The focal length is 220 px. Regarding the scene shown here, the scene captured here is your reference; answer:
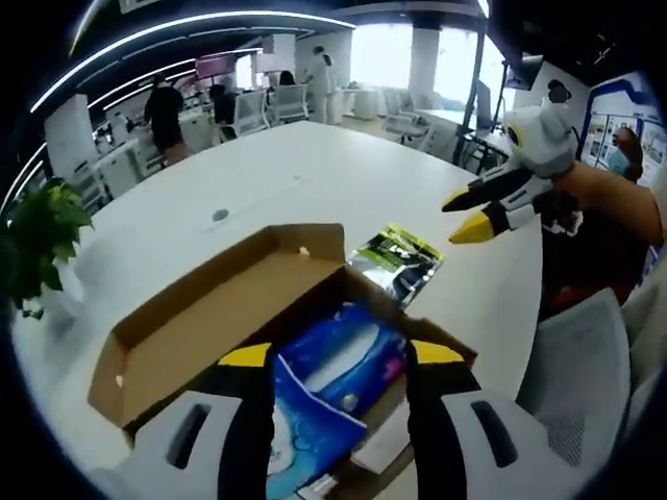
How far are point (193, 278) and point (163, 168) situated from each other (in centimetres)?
291.8

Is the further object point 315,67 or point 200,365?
point 315,67

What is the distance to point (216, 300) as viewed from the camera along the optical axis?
0.233m

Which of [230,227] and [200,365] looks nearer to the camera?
[200,365]

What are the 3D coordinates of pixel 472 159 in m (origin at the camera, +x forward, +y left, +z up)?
(2.272, -1.661, 1.121)

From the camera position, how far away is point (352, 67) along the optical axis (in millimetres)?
3837

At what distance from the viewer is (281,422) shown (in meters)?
0.131

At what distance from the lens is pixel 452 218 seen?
0.430 metres

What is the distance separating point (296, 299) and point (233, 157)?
0.679m

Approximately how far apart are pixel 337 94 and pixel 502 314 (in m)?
4.081

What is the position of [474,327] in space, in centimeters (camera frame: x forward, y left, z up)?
(25.1, -18.5, -11.0)

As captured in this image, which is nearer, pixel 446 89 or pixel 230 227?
pixel 230 227

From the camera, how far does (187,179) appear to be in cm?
55.3

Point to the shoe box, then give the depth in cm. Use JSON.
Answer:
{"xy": [198, 333], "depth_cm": 17.8}

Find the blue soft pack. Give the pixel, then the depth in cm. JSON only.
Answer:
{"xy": [340, 364], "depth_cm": 17.3}

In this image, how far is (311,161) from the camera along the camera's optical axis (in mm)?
602

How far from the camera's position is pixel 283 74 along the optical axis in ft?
7.793

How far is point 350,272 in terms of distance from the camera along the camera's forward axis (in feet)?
0.677

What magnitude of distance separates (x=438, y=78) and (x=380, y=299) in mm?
4954
